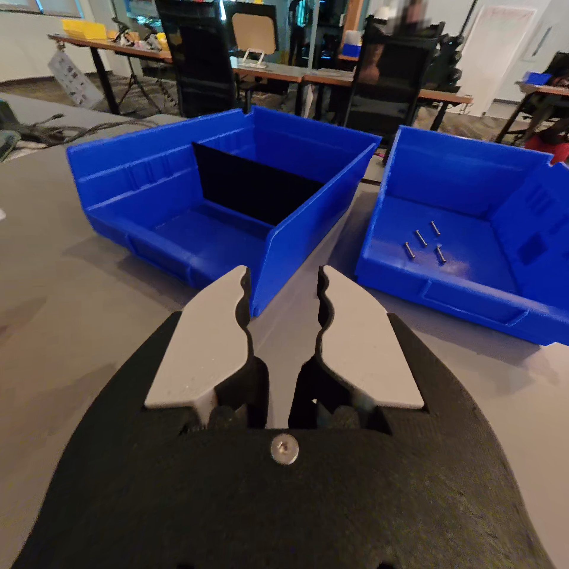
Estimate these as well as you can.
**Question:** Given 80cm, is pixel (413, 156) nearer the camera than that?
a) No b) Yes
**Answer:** b) Yes

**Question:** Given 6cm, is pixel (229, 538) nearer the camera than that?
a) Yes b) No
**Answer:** a) Yes

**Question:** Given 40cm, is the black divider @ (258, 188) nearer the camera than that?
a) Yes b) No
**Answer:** a) Yes

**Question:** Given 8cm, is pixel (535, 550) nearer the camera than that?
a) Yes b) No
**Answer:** a) Yes

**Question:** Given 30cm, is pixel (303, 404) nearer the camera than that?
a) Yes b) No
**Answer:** a) Yes

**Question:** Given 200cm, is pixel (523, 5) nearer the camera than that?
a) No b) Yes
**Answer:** a) No

